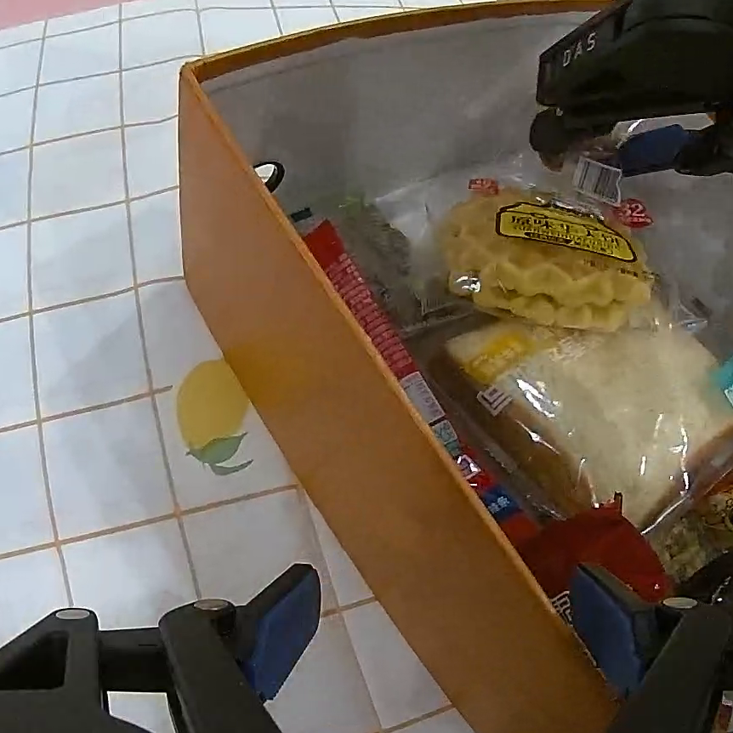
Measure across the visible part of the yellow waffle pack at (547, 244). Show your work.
Actual size ≈ 11.5 cm
Opposite edges: (384, 209), (648, 267)
Size in the image = √((648 - 384)² + (267 - 209)²) = 270 px
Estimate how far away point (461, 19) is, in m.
0.193
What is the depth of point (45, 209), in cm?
23.0
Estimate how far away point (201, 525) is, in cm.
21.6
